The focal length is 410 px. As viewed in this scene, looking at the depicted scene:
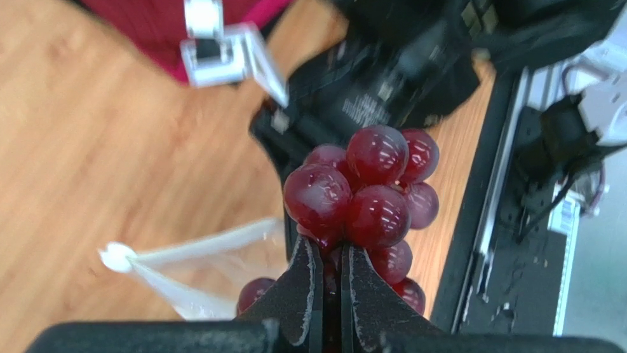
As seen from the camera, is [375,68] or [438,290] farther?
[438,290]

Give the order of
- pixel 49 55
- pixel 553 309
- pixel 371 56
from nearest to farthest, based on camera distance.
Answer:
1. pixel 371 56
2. pixel 553 309
3. pixel 49 55

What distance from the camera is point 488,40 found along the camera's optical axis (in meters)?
0.23

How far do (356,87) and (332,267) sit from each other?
6.67 inches

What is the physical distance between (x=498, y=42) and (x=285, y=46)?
0.41m

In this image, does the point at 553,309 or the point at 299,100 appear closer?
the point at 299,100

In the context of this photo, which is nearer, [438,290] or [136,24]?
[438,290]

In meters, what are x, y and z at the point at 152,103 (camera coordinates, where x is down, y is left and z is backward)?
(-0.091, 0.202, -0.534)

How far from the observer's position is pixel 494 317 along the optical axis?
19.16 inches

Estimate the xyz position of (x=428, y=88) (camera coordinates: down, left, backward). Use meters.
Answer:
(-0.057, -0.074, -0.265)

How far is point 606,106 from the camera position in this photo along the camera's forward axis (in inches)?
16.10

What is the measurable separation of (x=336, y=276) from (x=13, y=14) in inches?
25.14

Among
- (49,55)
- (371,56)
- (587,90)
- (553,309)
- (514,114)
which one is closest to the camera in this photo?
(371,56)

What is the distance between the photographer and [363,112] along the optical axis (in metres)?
0.26

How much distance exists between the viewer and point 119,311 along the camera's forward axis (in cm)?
44.2

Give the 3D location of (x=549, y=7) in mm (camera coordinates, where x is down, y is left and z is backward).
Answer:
(-86, -121, -206)

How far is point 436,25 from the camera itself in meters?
0.23

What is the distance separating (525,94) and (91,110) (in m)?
0.61

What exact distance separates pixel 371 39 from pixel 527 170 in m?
0.41

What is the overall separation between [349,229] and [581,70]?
27.73 inches

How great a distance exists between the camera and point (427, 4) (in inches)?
8.48

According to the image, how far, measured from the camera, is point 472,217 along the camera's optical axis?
0.54m

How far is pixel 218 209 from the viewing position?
1.628 ft
